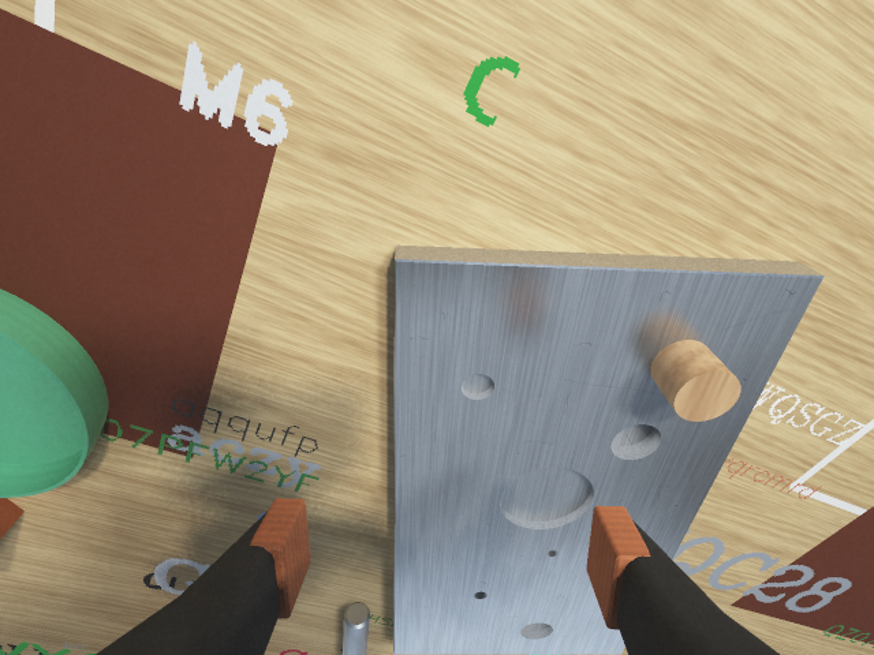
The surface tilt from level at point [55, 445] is 0°.
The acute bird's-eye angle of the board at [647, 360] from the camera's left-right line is 87°.
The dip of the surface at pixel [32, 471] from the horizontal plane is 77°.
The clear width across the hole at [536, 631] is 0.6 in.
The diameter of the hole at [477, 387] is 0.4 in.
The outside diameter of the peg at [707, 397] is 0.7 in.
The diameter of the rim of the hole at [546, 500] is 1.3 in.
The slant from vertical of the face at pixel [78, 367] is 11°.
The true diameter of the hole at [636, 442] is 0.6 in.
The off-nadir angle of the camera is 31°.
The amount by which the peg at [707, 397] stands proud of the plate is 0.6 in.
